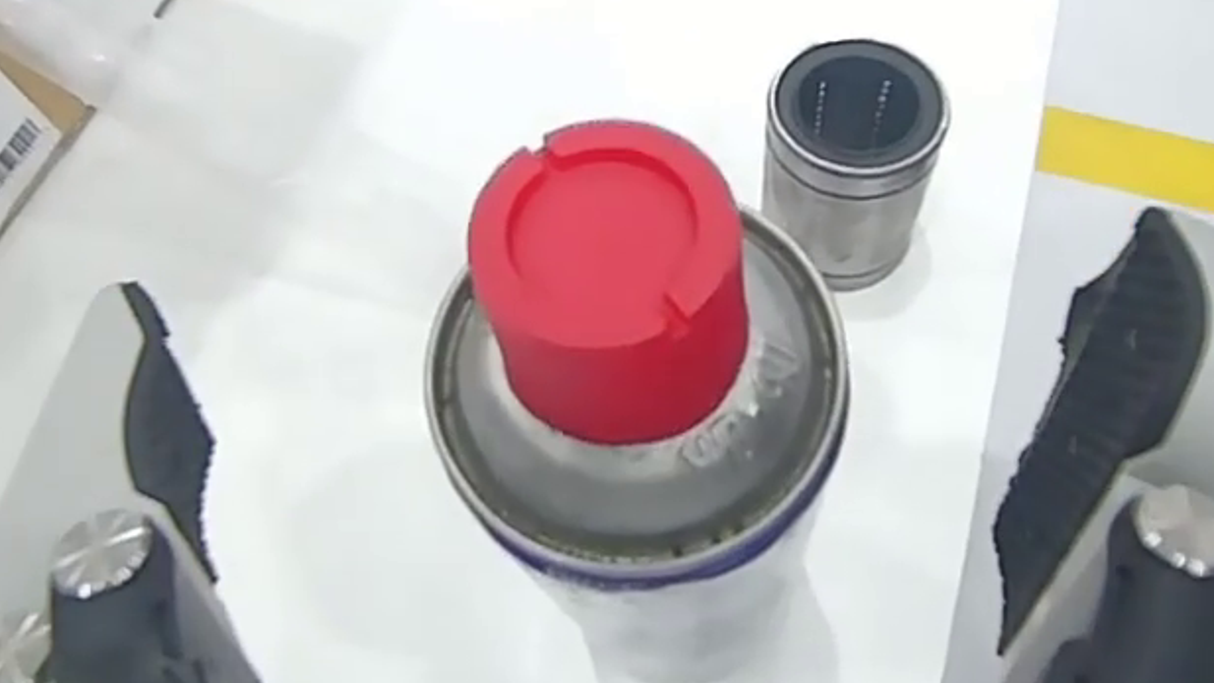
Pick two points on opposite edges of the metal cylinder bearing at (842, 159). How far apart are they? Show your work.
True span ~ 5.0 cm
Opposite edges: (765, 134), (928, 188)
Apparent span = sqrt((928 - 765)**2 + (188 - 134)**2) = 172 px
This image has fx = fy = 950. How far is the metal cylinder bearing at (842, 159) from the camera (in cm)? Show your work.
Distance from the camera = focal length * true span / apparent span = 950 * 5.0 / 172 = 27.6 cm
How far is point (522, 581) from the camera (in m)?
0.28
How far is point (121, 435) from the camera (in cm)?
9.3
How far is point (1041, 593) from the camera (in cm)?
8.5
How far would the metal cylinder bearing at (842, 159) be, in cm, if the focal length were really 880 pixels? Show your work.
Distance from the camera = focal length * true span / apparent span = 880 * 5.0 / 172 = 25.6 cm
